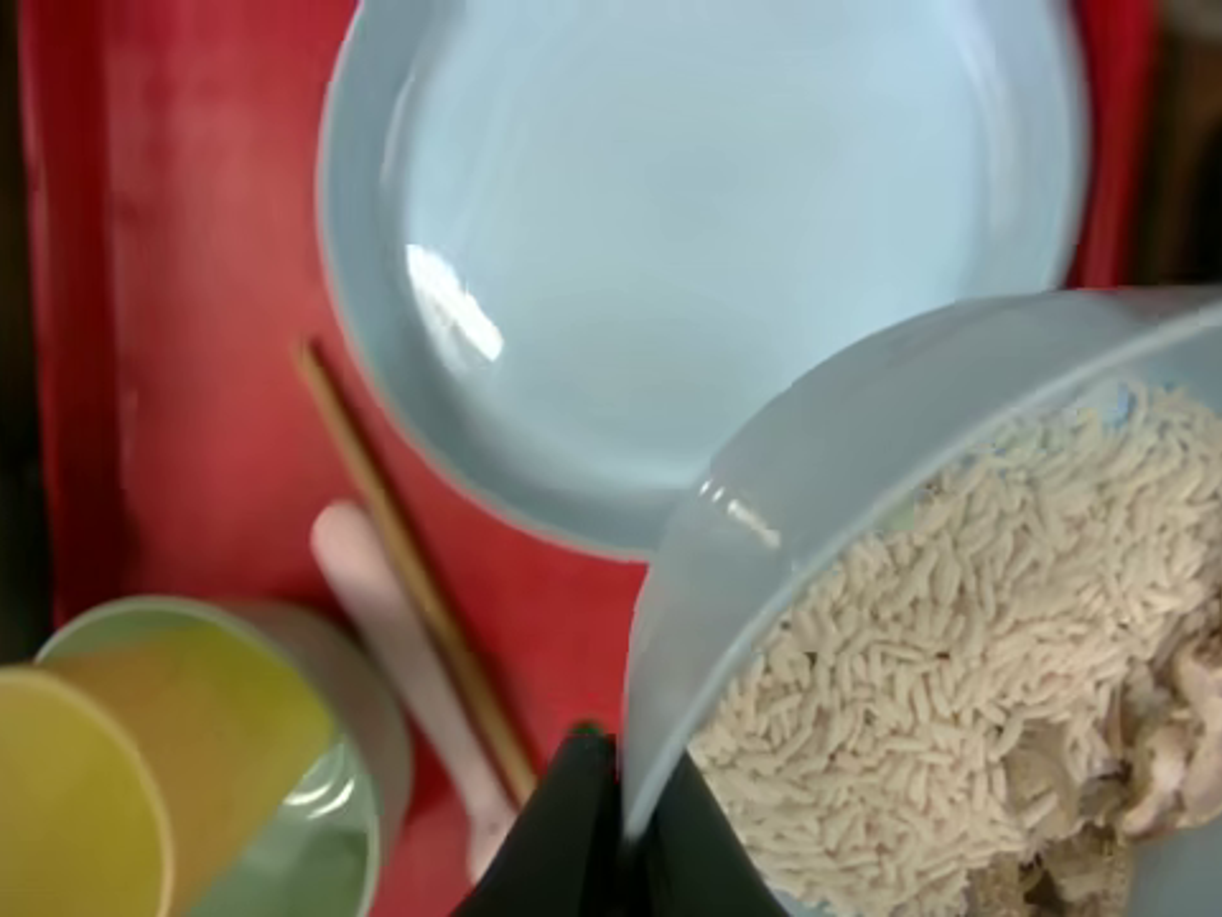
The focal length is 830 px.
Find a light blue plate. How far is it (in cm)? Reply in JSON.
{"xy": [660, 189], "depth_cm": 21.7}
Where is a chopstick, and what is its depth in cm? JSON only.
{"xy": [342, 431], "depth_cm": 24.4}
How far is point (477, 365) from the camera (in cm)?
23.4
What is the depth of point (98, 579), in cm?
27.0
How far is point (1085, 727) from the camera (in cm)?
12.1
